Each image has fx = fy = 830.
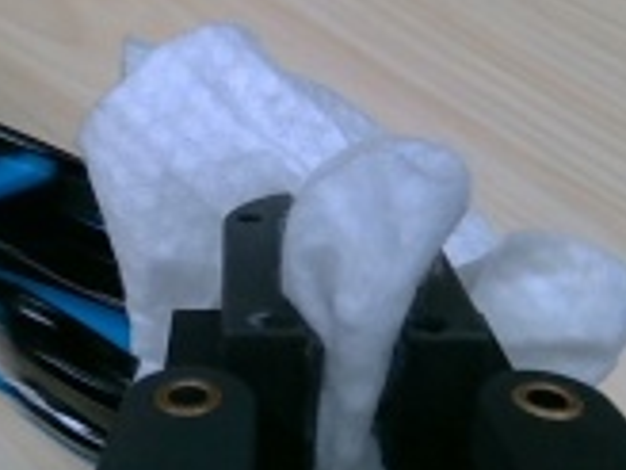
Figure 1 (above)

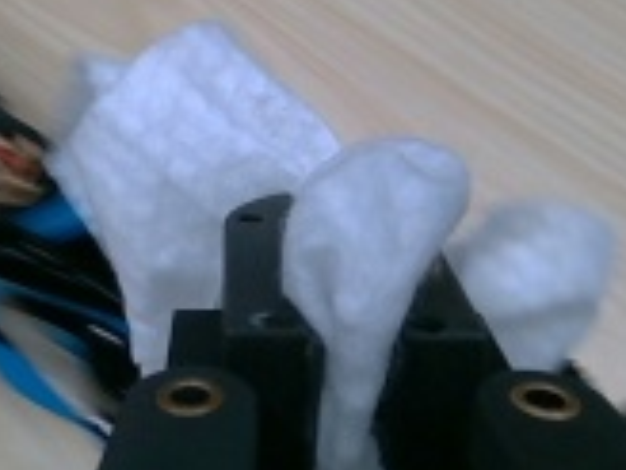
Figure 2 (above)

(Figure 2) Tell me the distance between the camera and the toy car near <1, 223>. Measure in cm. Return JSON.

{"answer_cm": 13.7}

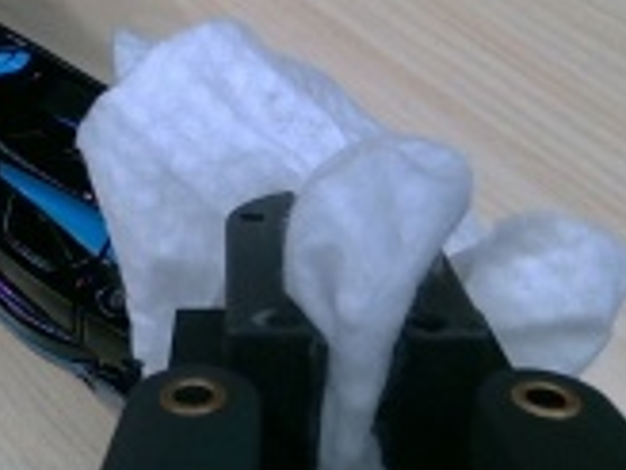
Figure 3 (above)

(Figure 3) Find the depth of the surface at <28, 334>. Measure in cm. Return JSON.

{"answer_cm": 15.6}

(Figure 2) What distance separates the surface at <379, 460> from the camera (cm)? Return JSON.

{"answer_cm": 8.3}

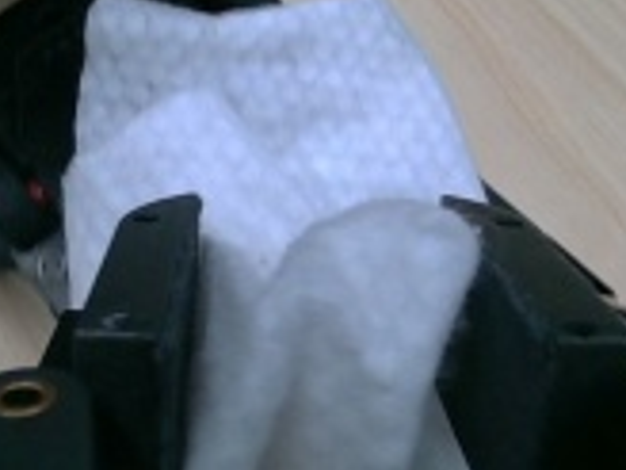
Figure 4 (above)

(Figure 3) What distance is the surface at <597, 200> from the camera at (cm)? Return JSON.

{"answer_cm": 21.6}

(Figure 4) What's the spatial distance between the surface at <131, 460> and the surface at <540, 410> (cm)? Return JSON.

{"answer_cm": 3.4}

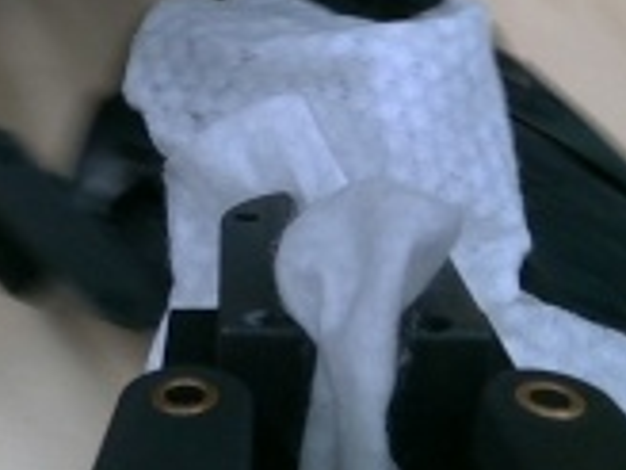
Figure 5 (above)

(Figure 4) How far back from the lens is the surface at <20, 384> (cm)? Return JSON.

{"answer_cm": 6.2}

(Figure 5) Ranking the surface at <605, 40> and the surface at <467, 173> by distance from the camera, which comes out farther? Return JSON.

{"answer": "surface at <605, 40>"}

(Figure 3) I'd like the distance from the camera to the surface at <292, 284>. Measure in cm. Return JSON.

{"answer_cm": 8.1}

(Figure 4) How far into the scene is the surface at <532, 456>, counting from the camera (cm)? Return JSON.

{"answer_cm": 7.3}

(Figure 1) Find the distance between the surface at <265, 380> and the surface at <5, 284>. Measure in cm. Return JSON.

{"answer_cm": 7.3}

